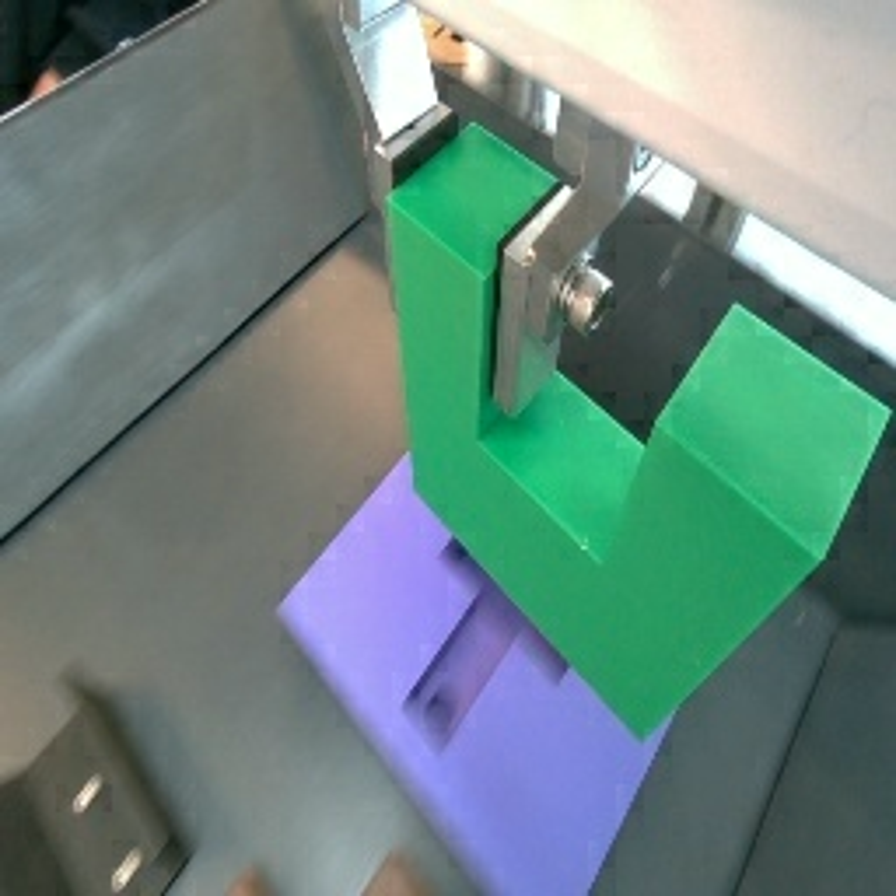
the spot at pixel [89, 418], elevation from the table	1.9 centimeters
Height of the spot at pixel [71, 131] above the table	13.0 centimeters
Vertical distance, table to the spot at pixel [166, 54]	13.7 centimeters
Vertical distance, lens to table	40.8 centimeters
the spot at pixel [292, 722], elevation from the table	0.0 centimeters
